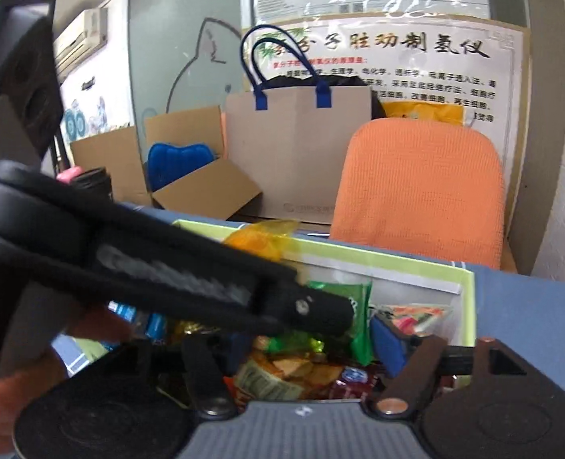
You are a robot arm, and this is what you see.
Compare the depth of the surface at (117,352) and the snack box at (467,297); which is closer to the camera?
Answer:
The surface at (117,352) is in front.
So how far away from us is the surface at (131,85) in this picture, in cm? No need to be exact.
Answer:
About 139cm from the camera.
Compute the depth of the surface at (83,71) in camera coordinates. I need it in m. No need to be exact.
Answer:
I'd say 1.57m.
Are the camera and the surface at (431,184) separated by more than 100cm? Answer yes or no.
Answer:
no
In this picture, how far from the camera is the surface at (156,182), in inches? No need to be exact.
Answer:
Around 37in.
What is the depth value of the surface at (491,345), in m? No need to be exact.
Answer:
I'd estimate 0.07m.
